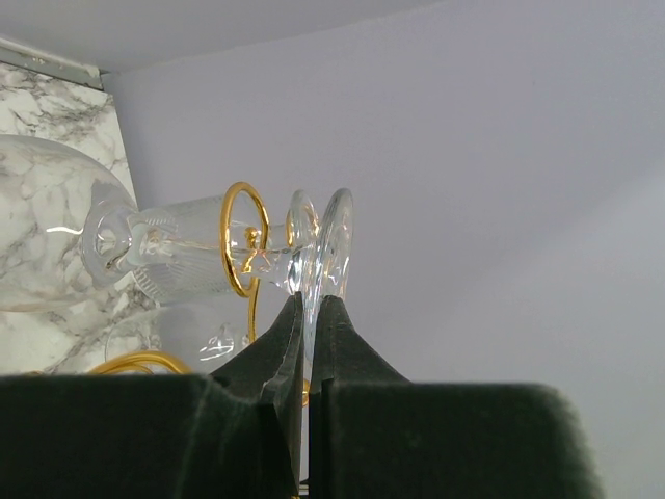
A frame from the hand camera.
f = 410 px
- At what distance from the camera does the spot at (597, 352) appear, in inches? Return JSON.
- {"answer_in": 24.5}
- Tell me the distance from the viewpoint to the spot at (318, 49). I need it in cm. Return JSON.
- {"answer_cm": 59.6}
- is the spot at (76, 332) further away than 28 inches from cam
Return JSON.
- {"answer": false}
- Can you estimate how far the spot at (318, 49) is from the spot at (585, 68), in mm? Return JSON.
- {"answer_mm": 371}
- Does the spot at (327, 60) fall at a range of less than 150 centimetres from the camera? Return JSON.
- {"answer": true}
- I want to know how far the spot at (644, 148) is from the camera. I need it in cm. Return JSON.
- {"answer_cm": 55.2}
